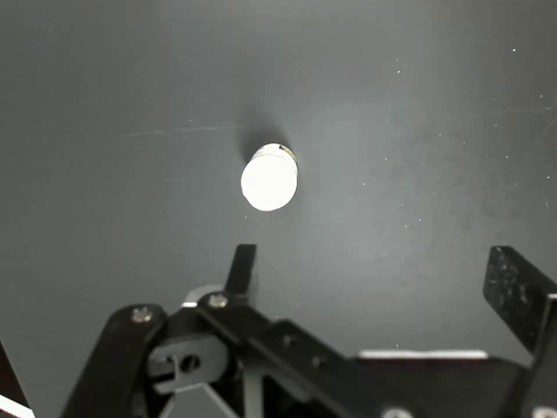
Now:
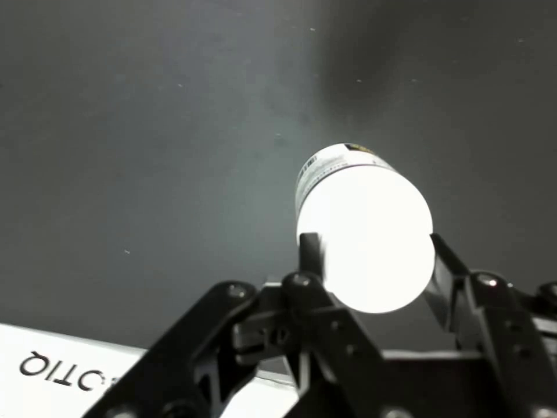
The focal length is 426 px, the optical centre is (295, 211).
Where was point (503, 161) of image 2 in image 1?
out of view
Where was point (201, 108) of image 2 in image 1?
[437, 227]
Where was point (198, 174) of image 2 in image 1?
[441, 271]
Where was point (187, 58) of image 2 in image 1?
[423, 198]
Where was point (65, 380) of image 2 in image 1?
out of view
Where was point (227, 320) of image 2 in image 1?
on the gripper
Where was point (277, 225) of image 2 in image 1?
hidden
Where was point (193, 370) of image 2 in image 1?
on the gripper
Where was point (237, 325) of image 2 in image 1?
on the gripper
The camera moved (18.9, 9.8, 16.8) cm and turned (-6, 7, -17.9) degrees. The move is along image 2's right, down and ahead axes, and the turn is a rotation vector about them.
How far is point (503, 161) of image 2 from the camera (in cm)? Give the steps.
Match in image 1: out of view, so can't triangulate
Estimated depth ~ 38.9 cm
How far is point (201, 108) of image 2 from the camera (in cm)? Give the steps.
Match in image 1: (437, 227)
Lens distortion: small
Without the rotation = (437, 227) rotated by (6, -7, 17.9) degrees = (377, 217)
Shift in x = 377 - 201 = 176 px
Pixels from centre = 377 - 295 = 82 px
Depth = (focal length * move right - pixels from centre * move ahead) / shift = (426 * 18.9 - 82 * 16.8) / 176 = (8051.4 - 1377.6) / 176 = 6673.8 / 176 = 37.9 cm
